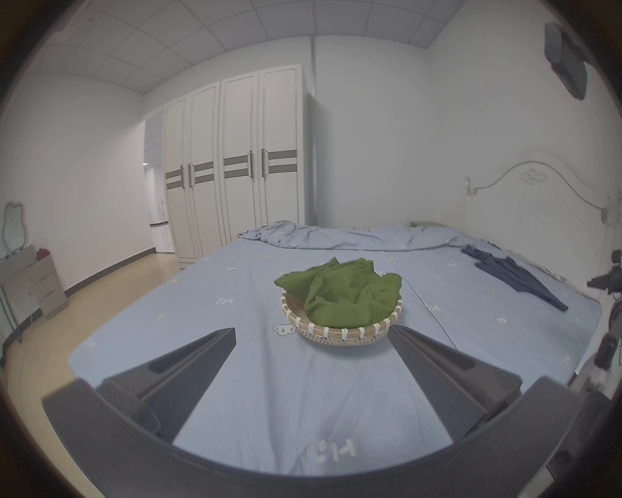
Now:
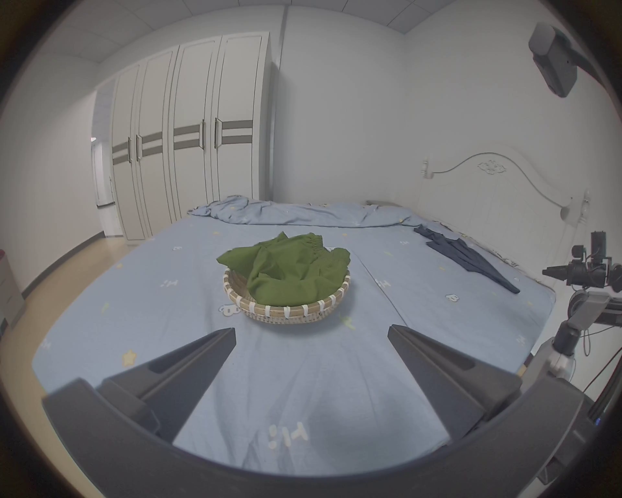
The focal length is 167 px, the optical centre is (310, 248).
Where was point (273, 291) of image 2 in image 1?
[330, 313]
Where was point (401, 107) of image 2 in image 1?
[436, 124]
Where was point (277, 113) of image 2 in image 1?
[318, 141]
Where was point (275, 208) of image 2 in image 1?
[322, 233]
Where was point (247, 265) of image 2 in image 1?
[303, 289]
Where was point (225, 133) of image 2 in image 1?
[272, 163]
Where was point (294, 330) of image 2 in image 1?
[347, 352]
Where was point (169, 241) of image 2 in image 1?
[223, 262]
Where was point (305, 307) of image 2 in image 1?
[362, 330]
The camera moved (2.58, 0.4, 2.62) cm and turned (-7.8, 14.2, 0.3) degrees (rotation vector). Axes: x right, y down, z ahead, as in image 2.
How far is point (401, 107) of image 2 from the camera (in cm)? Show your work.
Match in image 1: (436, 124)
Lens distortion: too large to triangulate
Depth ≈ 150.2 cm
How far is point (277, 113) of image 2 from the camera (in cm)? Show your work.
Match in image 1: (318, 141)
Lens distortion: too large to triangulate
Depth ≈ 143.1 cm
